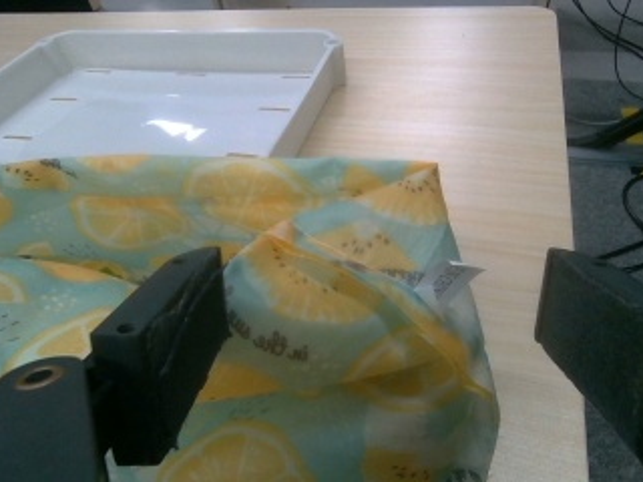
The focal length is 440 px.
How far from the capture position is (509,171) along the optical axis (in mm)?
287

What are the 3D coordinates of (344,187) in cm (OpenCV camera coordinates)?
(0.9, -2.0, 16.1)

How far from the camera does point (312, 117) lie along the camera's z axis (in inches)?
13.34

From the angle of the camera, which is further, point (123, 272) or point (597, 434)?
point (597, 434)

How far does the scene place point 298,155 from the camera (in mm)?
330

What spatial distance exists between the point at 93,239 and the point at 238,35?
30.4cm

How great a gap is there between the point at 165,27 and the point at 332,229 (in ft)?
1.689

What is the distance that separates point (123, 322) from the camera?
0.069 meters

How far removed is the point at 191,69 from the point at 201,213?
335mm

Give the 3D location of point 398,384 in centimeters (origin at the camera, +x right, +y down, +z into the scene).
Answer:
(1.9, 3.5, 10.5)

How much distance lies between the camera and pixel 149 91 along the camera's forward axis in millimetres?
432

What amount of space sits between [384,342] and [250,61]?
1.264ft

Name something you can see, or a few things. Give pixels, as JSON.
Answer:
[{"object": "small white label", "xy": [449, 278]}, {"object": "bag", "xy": [318, 292]}]

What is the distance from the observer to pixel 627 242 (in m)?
0.997

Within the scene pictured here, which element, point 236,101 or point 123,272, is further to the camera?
point 236,101

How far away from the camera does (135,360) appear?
66 mm

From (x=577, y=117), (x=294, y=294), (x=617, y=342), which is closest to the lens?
(x=617, y=342)

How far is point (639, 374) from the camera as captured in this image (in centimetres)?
6.7
